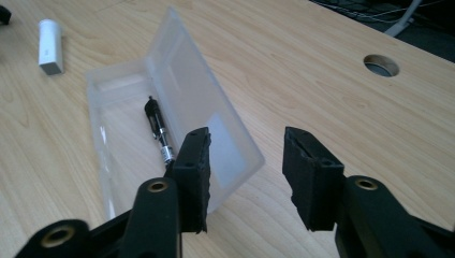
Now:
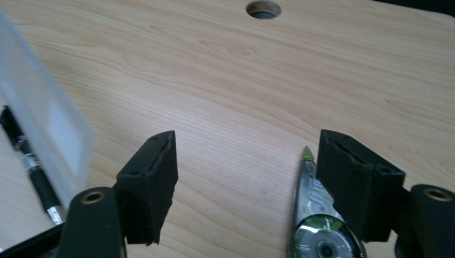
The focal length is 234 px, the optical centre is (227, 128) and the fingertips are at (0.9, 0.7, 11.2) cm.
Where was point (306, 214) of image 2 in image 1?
out of view
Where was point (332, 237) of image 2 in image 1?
out of view
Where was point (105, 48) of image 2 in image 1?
[231, 65]
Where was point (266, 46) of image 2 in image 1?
[381, 104]
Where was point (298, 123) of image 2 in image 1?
[410, 193]
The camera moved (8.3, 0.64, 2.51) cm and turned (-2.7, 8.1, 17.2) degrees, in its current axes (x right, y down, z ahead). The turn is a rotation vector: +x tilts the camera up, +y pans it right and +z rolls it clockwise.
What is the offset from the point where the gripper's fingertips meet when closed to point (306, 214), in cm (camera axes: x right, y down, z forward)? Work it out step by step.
In image 1: out of view, so can't triangulate
Estimated depth ≈ 16.4 cm
Right of the camera = (x − centre x) × depth ÷ focal length = (306 − 227) × 16.4 ÷ 234 = 5.5 cm
Down from the camera = (y − centre y) × depth ÷ focal length = (214 − 128) × 16.4 ÷ 234 = 6.0 cm
From the fingertips = (right, down, depth) − fingertips = (5.5, 6.0, 16.4) − (0.9, 0.7, 11.2) = (4.6, 5.3, 5.2) cm
Would closing now pinch that exact spot? no
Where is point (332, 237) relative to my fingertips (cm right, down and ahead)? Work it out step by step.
In image 1: out of view, so can't triangulate
Estimated depth ≈ 15.4 cm
Right of the camera = (x − centre x) × depth ÷ focal length = (332 − 227) × 15.4 ÷ 234 = 6.9 cm
Down from the camera = (y − centre y) × depth ÷ focal length = (237 − 128) × 15.4 ÷ 234 = 7.2 cm
From the fingertips = (right, down, depth) − fingertips = (6.9, 7.2, 15.4) − (0.9, 0.7, 11.2) = (6.0, 6.5, 4.2) cm
Would closing now pinch that exact spot? no
